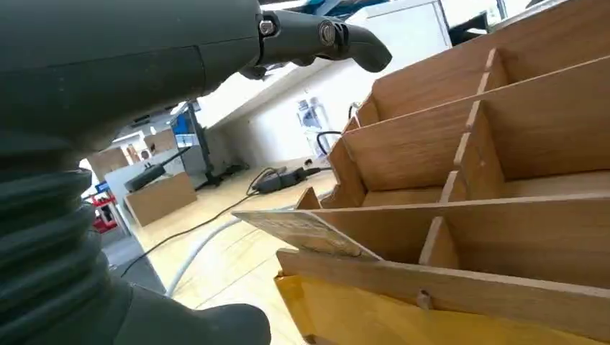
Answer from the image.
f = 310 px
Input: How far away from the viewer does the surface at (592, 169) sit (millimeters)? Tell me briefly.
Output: The surface at (592, 169) has a depth from the camera of 164 millimeters.
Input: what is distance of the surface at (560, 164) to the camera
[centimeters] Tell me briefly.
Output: Relative to the camera, the surface at (560, 164) sits at a depth of 17.1 centimeters.
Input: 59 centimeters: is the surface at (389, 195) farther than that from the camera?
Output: No
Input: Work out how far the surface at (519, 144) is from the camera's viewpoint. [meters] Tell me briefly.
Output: The surface at (519, 144) lies at roughly 0.178 meters from the camera.
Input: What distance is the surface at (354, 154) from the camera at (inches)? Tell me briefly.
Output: From where the picture was taken, the surface at (354, 154) is about 9.9 inches away.
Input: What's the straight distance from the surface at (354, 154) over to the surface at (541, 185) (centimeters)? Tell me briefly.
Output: The straight-line distance between the surface at (354, 154) and the surface at (541, 185) is 12.3 centimeters.
